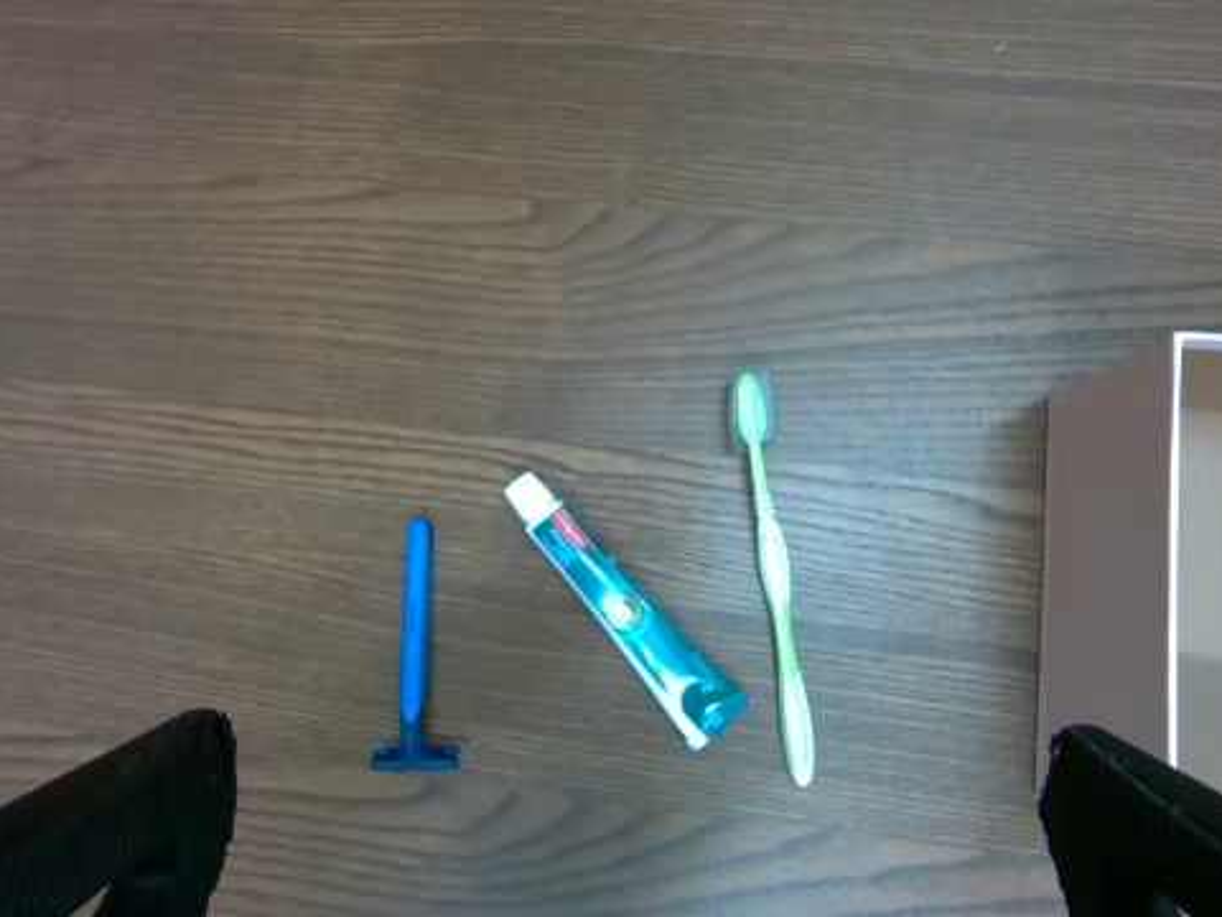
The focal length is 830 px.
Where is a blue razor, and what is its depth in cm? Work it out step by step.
Location: (408, 755)
Edge pixels: (414, 518), (414, 770)
Apparent size = 770 - 518 = 252 px
Actual size ≈ 11.3 cm
Depth = focal length * actual size / apparent size = 830 * 11.3 / 252 = 37.2 cm
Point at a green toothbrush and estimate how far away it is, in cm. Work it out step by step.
Location: (754, 390)
Edge pixels: (747, 372), (794, 780)
Apparent size = sqrt((794 - 747)^2 + (780 - 372)^2) = 411 px
Actual size ≈ 18.4 cm
Depth = focal length * actual size / apparent size = 830 * 18.4 / 411 = 37.2 cm
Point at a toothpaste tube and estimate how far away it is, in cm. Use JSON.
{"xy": [698, 696], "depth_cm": 37.0}
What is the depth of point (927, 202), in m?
0.410
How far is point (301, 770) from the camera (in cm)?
38.2
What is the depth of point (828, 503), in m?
0.390
